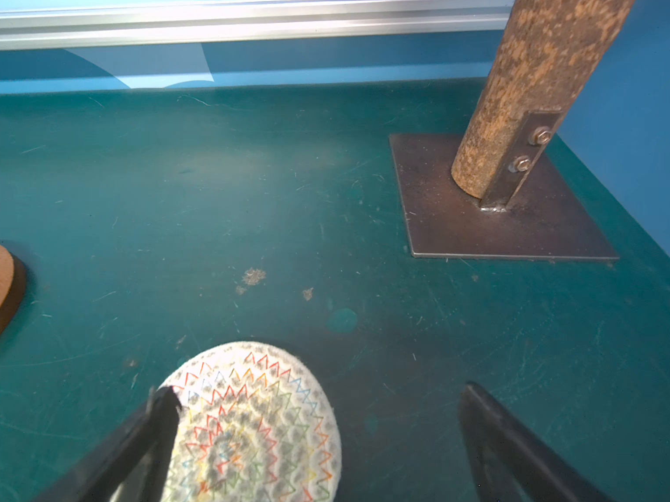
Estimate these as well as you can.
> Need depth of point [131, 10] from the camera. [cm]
About 30.4 cm from the camera.
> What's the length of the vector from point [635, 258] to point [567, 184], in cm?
Looks like 8.0 cm.
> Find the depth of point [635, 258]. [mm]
246 mm.
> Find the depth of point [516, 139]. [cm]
I'd estimate 21.9 cm.
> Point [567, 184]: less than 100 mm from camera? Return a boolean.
false
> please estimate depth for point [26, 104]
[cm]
The depth is 35.0 cm.
